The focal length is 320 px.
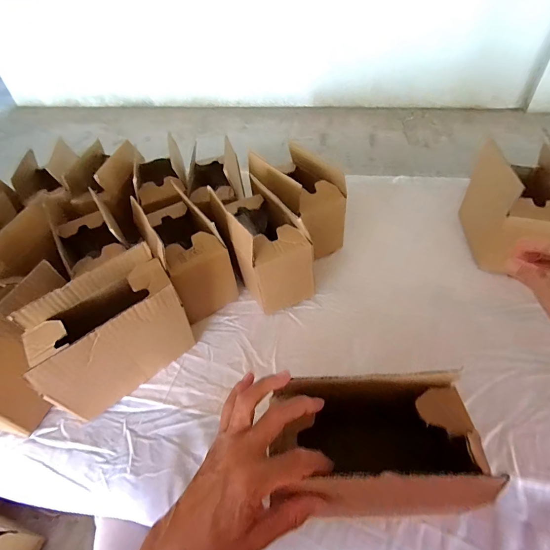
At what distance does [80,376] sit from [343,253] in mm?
479

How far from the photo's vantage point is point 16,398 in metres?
0.41

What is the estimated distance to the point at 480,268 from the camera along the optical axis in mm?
582

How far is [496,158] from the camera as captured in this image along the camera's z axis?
0.55 meters

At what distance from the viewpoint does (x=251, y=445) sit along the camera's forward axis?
0.25m

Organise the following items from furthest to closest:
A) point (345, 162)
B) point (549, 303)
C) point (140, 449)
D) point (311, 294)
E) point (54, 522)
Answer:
point (345, 162) → point (54, 522) → point (311, 294) → point (140, 449) → point (549, 303)

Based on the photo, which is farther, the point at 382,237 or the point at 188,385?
the point at 382,237

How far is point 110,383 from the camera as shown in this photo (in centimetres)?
42.5

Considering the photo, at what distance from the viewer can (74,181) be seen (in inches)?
26.57

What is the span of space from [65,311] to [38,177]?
0.53m

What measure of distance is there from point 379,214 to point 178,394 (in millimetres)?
537

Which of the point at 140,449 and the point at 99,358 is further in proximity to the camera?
the point at 140,449

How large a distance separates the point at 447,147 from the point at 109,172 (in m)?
2.47

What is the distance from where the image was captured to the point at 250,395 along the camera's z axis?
0.27 m

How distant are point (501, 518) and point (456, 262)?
1.310 feet

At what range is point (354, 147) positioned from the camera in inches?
105.95

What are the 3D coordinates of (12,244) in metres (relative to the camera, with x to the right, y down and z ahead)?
(-0.416, -0.048, 0.515)

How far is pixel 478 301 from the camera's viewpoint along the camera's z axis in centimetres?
53.9

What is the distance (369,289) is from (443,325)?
133 mm

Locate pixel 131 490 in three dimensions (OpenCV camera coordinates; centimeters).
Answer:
(-17.7, 26.4, 40.0)

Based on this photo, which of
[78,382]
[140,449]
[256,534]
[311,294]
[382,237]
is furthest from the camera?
[382,237]

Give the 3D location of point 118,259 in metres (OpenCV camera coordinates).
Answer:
(-0.202, -0.020, 0.420)

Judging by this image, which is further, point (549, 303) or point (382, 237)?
point (382, 237)
